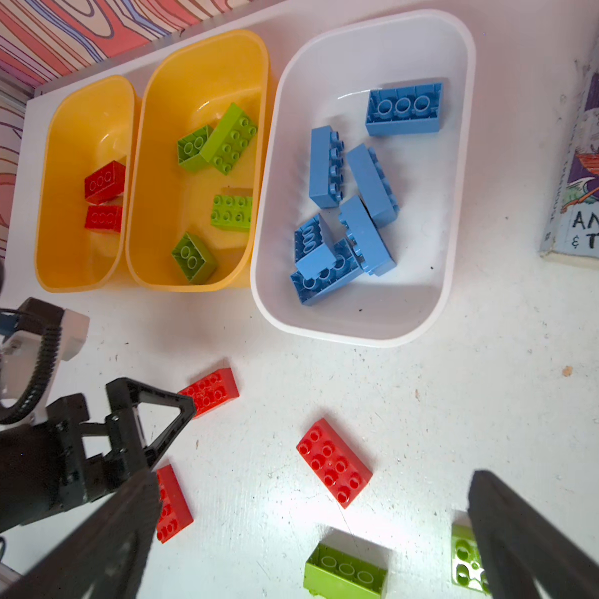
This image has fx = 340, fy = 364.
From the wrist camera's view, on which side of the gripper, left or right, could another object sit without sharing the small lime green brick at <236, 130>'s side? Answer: right
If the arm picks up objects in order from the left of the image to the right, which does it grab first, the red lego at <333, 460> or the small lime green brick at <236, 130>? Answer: the small lime green brick
